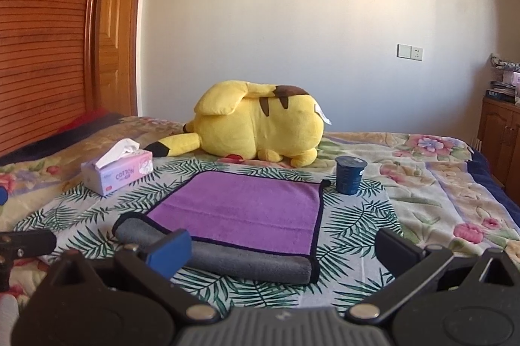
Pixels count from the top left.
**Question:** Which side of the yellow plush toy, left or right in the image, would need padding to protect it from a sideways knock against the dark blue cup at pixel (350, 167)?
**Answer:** right

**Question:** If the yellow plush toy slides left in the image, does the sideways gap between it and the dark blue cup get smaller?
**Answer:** no

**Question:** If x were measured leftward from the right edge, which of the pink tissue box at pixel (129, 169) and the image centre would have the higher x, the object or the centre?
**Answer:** the object

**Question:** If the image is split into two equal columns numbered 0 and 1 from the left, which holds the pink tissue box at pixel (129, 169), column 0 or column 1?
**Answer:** column 0

